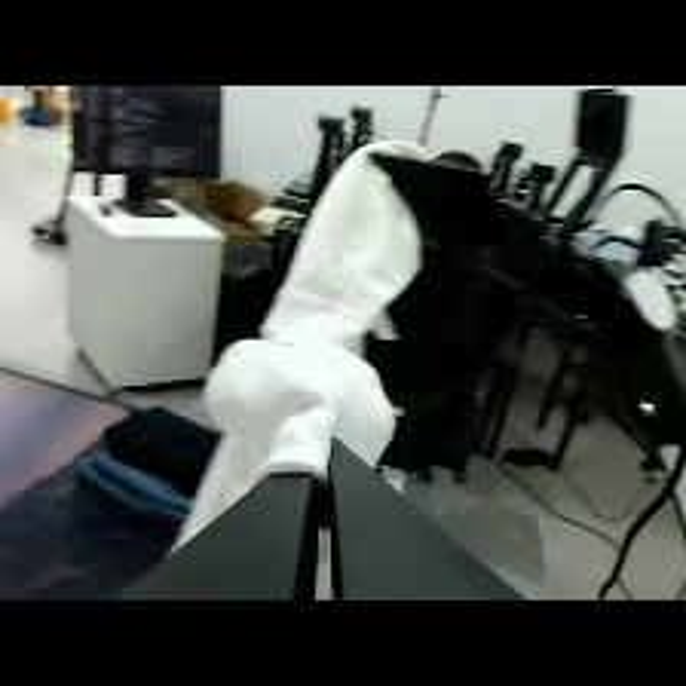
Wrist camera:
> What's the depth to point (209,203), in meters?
approx. 3.413 m
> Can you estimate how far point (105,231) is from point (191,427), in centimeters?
approx. 108.3 cm
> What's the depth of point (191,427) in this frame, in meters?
approx. 1.150 m
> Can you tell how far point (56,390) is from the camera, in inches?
approx. 50.1 in
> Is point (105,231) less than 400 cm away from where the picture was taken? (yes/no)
yes
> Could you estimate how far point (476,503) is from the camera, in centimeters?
approx. 128.5 cm
